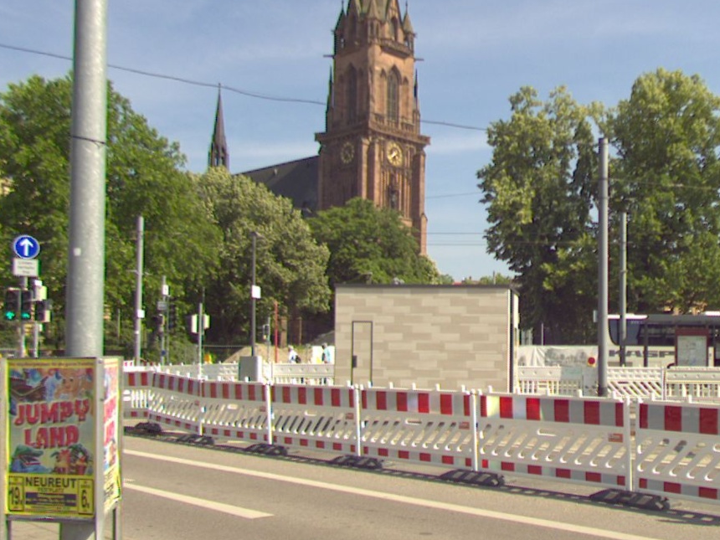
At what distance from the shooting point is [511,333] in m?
18.1

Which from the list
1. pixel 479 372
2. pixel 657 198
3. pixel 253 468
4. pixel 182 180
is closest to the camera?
pixel 253 468

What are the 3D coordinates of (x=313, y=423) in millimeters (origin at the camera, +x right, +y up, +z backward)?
(-1072, -3624, -20500)

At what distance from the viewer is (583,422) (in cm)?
870

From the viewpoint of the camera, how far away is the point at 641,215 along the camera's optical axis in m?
51.0

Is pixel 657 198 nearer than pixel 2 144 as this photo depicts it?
Yes

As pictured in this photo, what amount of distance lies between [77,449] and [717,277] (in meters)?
45.2

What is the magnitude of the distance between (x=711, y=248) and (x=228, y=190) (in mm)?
38774

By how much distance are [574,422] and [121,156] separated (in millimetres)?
56303

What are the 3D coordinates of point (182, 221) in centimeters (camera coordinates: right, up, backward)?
(-1270, 338, -6424)

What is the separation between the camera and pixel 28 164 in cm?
5930

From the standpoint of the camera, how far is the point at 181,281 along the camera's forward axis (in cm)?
6222

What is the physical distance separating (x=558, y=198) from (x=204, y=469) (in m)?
48.2

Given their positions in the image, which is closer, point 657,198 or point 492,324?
point 492,324

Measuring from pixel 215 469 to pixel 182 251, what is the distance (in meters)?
53.2

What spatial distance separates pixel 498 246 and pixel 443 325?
40.9 m

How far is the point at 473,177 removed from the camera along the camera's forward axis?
63.0 m

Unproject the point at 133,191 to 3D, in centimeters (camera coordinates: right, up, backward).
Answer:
(-1507, 511, -6046)

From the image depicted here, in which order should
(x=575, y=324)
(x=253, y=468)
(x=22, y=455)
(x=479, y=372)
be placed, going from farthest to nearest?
(x=575, y=324), (x=479, y=372), (x=22, y=455), (x=253, y=468)

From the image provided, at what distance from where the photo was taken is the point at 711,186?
2067 inches

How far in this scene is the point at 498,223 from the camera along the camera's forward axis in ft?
199

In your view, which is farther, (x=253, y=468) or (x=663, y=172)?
(x=663, y=172)

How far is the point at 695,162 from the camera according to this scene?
188 feet
